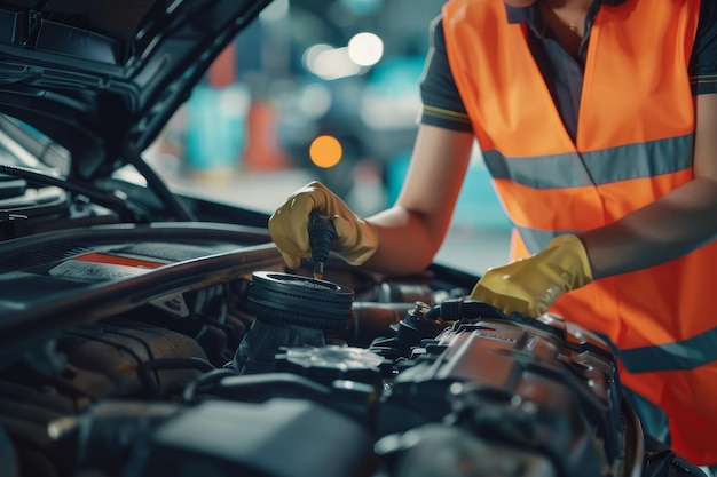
The actual distance between the t-shirt sleeve at (441,87) and the spot at pixel (631,86) is close to 0.33 m.
Looking through the camera, the t-shirt sleeve at (441,87) is about 1.97 m away.
The depth of the yellow rubber glove at (536,278) is 1.73 m.
The direct distance between the spot at pixel (548,273) and the glove cuff at (573,260) works out to 0.04 m.
The depth at the glove cuff at (573,260) is 1.74 m.
